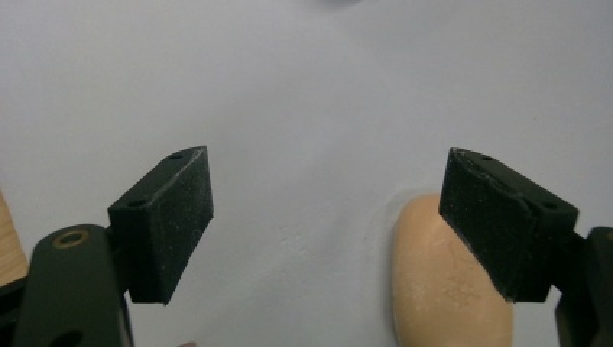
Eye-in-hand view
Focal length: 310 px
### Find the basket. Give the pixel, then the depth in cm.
This photo doesn't show any basket.

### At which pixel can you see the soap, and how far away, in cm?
(433, 282), 15.3cm

